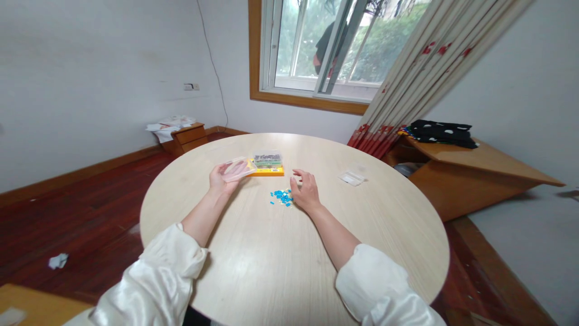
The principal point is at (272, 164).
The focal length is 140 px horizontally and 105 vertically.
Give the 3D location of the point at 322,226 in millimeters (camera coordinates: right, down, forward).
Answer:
(106, 175, 308)

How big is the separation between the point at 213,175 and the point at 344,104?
184.1cm

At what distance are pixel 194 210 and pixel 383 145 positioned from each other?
6.442 ft

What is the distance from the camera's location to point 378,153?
1.692m

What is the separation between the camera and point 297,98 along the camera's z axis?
168.9 cm

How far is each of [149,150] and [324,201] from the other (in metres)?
2.178

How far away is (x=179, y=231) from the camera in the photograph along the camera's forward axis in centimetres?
23.4

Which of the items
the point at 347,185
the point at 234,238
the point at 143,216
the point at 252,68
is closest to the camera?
the point at 234,238

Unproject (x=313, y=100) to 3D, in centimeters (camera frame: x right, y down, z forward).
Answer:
(46.8, -97.0, 165.8)

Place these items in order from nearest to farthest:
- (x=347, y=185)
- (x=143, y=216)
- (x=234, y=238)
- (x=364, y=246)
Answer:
(x=364, y=246) < (x=234, y=238) < (x=143, y=216) < (x=347, y=185)

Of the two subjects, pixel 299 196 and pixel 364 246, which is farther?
pixel 299 196

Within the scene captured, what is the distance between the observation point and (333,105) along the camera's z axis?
65.57 inches

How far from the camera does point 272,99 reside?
74.22 inches

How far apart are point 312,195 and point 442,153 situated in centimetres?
121.5

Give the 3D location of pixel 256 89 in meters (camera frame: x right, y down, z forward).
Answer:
(-0.200, -1.220, 1.782)

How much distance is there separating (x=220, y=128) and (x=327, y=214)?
258.3cm

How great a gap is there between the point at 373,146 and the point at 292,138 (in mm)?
1320

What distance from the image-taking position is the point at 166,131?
1.439 m

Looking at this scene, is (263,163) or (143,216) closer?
(143,216)

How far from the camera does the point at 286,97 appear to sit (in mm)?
1736

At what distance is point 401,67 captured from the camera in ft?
3.756

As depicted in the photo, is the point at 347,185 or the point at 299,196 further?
the point at 347,185

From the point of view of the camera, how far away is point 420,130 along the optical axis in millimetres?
1138
